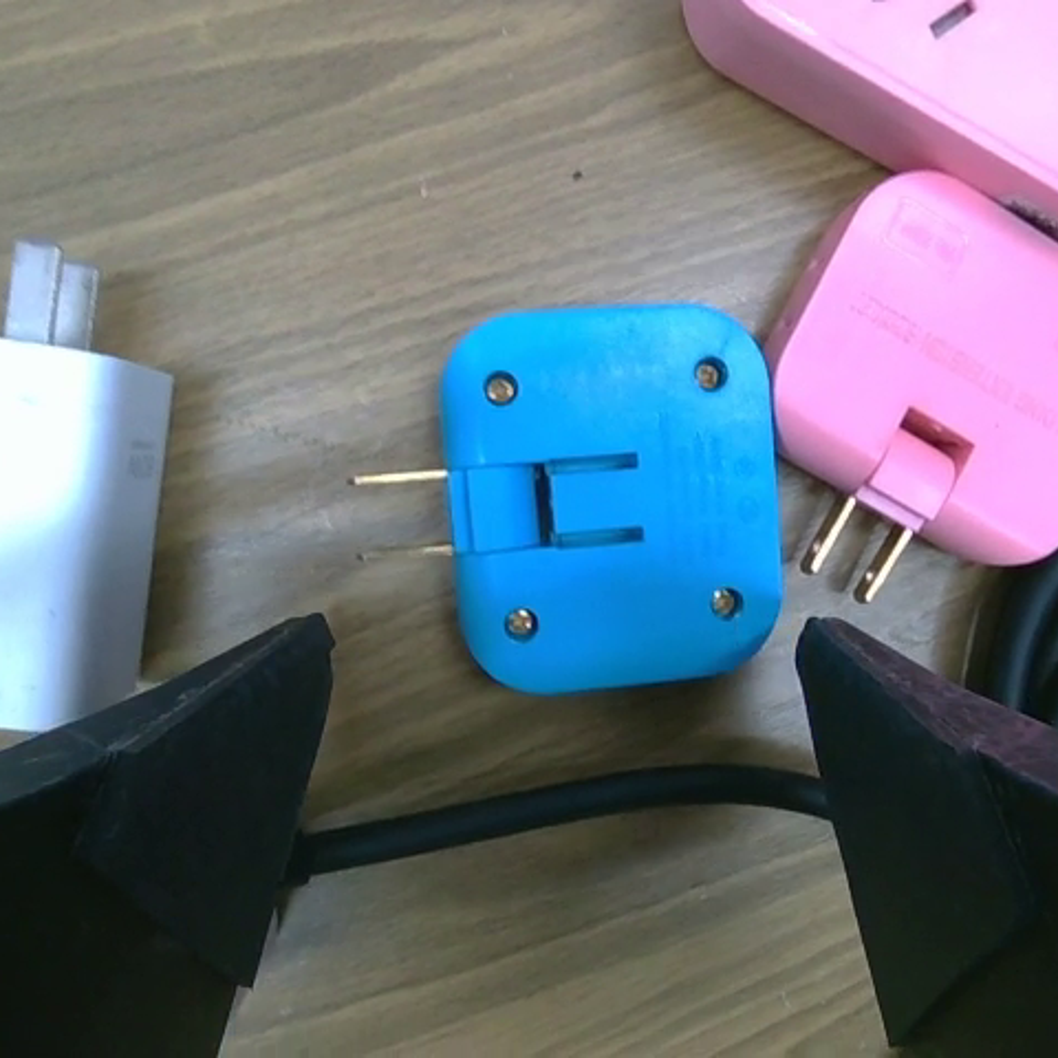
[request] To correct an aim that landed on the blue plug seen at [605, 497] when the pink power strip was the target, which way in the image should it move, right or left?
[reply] Right.
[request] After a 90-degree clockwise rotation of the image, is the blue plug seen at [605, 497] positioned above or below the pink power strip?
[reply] Above.
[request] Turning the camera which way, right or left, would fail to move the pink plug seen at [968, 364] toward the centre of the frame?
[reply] Left.
